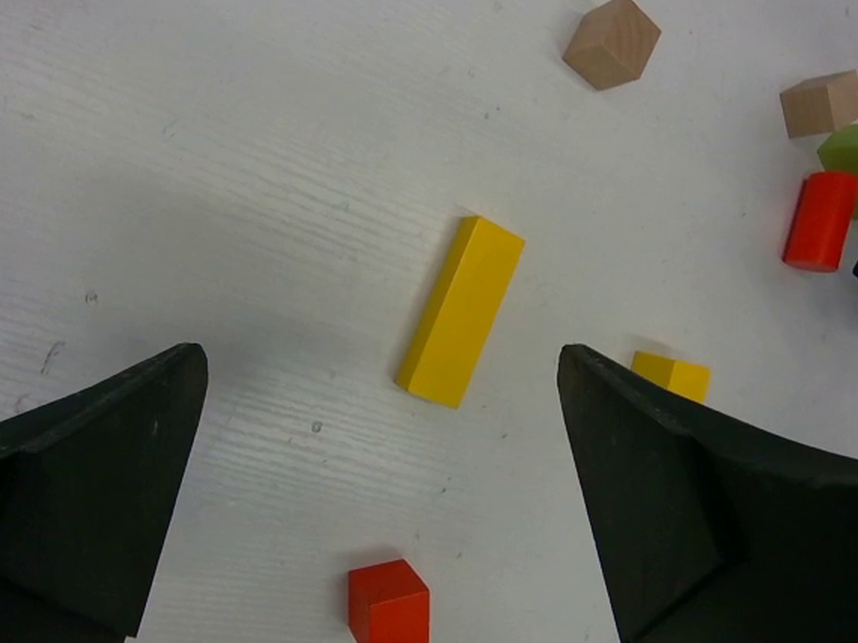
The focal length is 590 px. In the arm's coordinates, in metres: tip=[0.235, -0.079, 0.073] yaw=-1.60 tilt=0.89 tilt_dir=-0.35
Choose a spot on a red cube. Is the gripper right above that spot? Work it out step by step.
Red cube: at (389, 603)
Where the gripper would land: (306, 351)
Gap right in the picture ≈ 0.028 m
Gap up in the picture ≈ -0.094 m
Picture right, in the arm's axes = (cos(yaw), sin(yaw)) = (cos(-1.60), sin(-1.60)) = (-0.029, -1.000)
Picture up, in the arm's axes = (-sin(yaw), cos(yaw)) = (1.000, -0.029)
Move = gap right × picture right + gap up × picture up = 0.028 × (-0.029, -1.000) + (-0.094) × (1.000, -0.029) = (-0.095, -0.025) m
New position = tip + move = (0.235, -0.079) + (-0.095, -0.025) = (0.140, -0.104) m
Distance to move = √((-0.095)² + (-0.025)²) = 0.098 m
Lined up (within 0.02 m)? 0.098 ≥ 0.02, so no
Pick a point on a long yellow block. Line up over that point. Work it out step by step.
Long yellow block: at (461, 310)
Where the gripper would land: (306, 351)
Gap right in the picture ≈ 0.060 m
Gap up in the picture ≈ 0.015 m
Picture right, in the arm's axes = (cos(yaw), sin(yaw)) = (cos(-1.60), sin(-1.60)) = (-0.029, -1.000)
Picture up, in the arm's axes = (-sin(yaw), cos(yaw)) = (1.000, -0.029)
Move = gap right × picture right + gap up × picture up = 0.060 × (-0.029, -1.000) + 0.015 × (1.000, -0.029) = (0.013, -0.060) m
New position = tip + move = (0.235, -0.079) + (0.013, -0.060) = (0.248, -0.139) m
Distance to move = √(0.013² + (-0.060)²) = 0.061 m
Lined up already (within 0.02 m)? 0.061 ≥ 0.02, so no
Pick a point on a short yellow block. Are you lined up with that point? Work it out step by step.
Short yellow block: at (670, 372)
Where the gripper would land: (306, 351)
Gap right in the picture ≈ 0.163 m
Gap up in the picture ≈ -0.014 m
Picture right, in the arm's axes = (cos(yaw), sin(yaw)) = (cos(-1.60), sin(-1.60)) = (-0.029, -1.000)
Picture up, in the arm's axes = (-sin(yaw), cos(yaw)) = (1.000, -0.029)
Move = gap right × picture right + gap up × picture up = 0.163 × (-0.029, -1.000) + (-0.014) × (1.000, -0.029) = (-0.019, -0.163) m
New position = tip + move = (0.235, -0.079) + (-0.019, -0.163) = (0.216, -0.242) m
Distance to move = √((-0.019)² + (-0.163)²) = 0.164 m
Lined up (within 0.02 m)? 0.164 ≥ 0.02, so no
